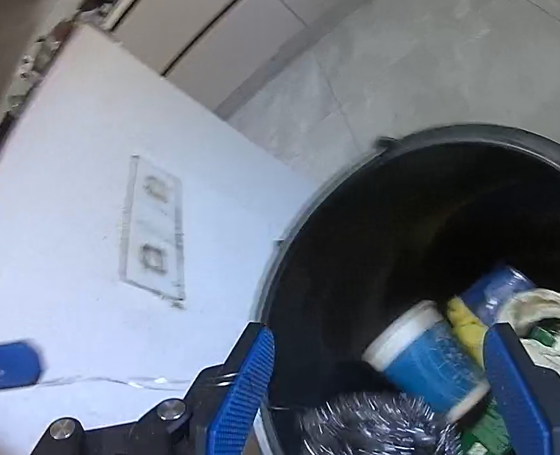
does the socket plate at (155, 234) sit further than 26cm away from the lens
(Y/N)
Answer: Y
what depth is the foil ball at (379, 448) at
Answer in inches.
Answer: 9.0in
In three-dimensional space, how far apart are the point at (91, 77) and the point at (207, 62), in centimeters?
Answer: 137.0cm
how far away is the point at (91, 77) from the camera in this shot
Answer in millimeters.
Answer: 484mm
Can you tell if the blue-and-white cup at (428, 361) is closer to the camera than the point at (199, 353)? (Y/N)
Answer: Y
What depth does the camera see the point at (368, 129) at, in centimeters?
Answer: 125.2cm
